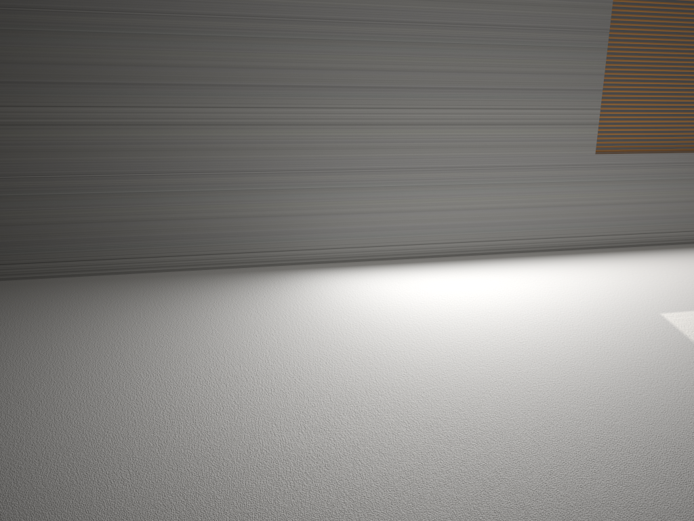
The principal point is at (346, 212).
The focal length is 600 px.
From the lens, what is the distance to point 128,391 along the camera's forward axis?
2245 millimetres

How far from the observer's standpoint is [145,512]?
164cm

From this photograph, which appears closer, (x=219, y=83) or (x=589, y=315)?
(x=589, y=315)

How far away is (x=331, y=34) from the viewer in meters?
3.44

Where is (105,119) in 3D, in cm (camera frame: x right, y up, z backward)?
(-132, 51, -328)

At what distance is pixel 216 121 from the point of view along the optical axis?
134 inches

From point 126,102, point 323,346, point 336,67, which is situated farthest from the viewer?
point 336,67

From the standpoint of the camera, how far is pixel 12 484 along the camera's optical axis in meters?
1.74

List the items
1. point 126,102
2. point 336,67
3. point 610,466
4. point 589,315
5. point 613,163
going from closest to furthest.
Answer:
point 610,466, point 589,315, point 126,102, point 336,67, point 613,163

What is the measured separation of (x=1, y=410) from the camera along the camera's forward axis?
2.10 metres

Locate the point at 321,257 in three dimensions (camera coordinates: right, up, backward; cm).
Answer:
(-16, -28, -374)

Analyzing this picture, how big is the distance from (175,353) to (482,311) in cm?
152

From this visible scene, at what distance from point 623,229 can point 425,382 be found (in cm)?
252

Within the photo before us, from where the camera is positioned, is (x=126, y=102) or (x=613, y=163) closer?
(x=126, y=102)

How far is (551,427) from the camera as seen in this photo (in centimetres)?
207

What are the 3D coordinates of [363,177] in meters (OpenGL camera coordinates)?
(0.10, 0.22, -3.68)

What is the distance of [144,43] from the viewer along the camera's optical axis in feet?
10.6

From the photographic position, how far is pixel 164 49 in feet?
10.7

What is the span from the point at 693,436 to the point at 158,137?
112 inches

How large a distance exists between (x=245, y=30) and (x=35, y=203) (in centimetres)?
150

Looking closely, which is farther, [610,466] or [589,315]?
[589,315]

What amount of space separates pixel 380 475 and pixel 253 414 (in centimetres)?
53

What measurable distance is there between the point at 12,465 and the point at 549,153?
11.0ft
